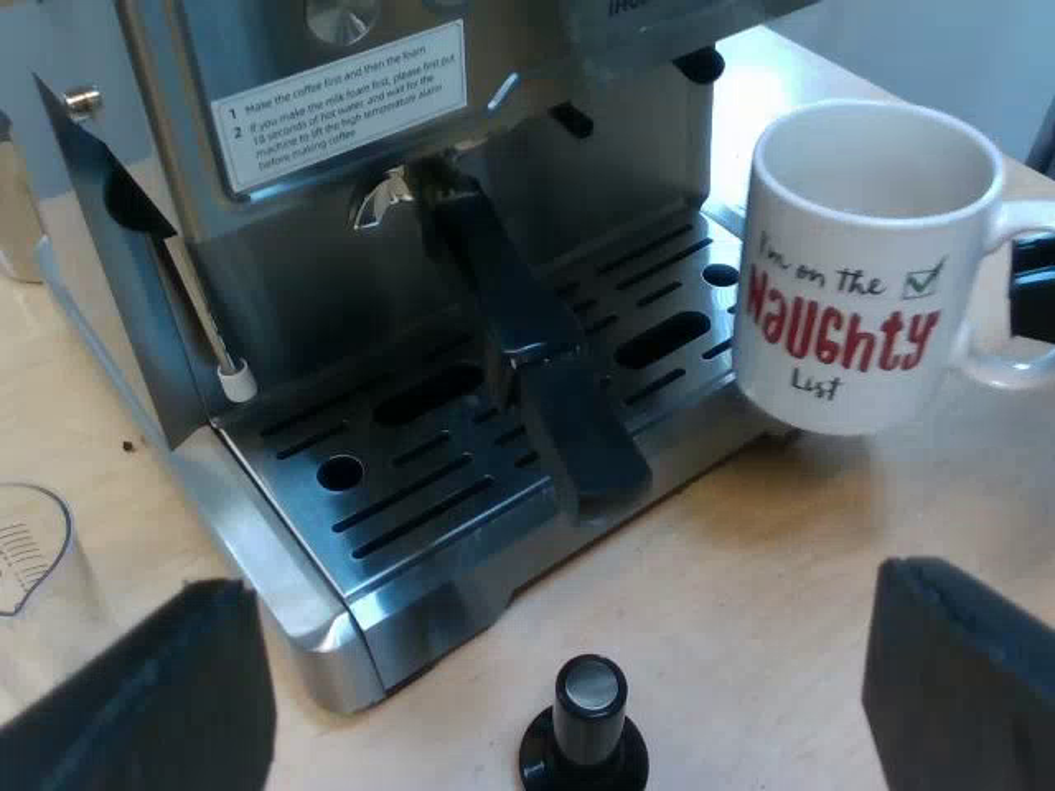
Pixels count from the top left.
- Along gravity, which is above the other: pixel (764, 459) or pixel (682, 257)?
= pixel (682, 257)
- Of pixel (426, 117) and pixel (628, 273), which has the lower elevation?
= pixel (628, 273)
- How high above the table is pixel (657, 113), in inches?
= 4.6
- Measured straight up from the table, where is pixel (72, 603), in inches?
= 3.7
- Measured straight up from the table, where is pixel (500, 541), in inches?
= 2.0
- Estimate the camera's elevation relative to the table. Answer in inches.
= 15.0
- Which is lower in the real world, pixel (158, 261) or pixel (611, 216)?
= pixel (611, 216)
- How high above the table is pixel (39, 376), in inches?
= 0.0
